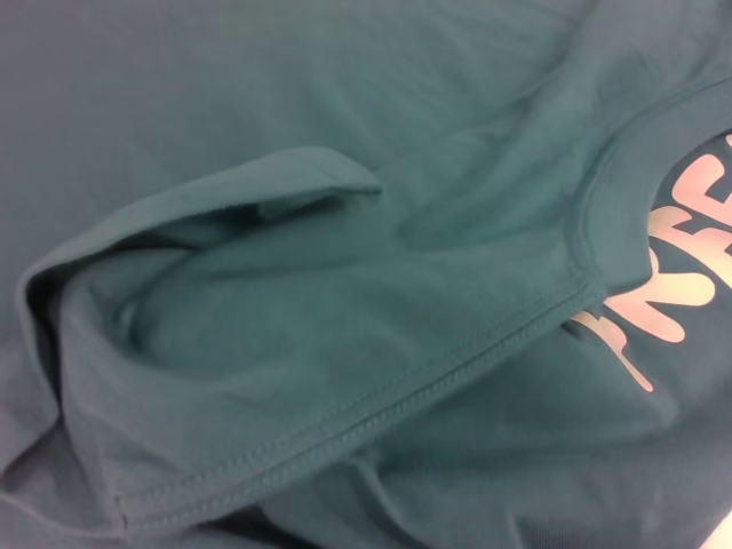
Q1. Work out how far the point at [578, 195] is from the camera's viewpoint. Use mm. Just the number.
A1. 305

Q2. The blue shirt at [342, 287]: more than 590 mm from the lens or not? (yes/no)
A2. no

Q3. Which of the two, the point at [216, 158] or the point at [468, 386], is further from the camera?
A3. point at [216, 158]

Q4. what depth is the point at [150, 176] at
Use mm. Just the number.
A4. 283

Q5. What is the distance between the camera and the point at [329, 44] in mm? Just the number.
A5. 359

